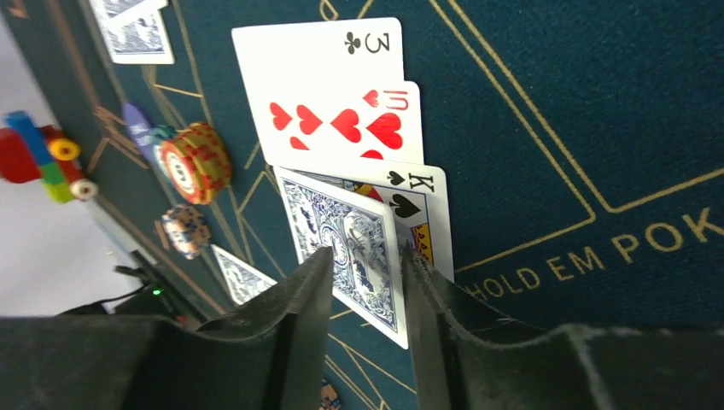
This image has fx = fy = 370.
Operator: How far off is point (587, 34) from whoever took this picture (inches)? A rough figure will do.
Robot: 3 in
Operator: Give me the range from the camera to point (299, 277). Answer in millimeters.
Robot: 108 mm
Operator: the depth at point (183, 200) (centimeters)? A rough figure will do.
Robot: 30 cm
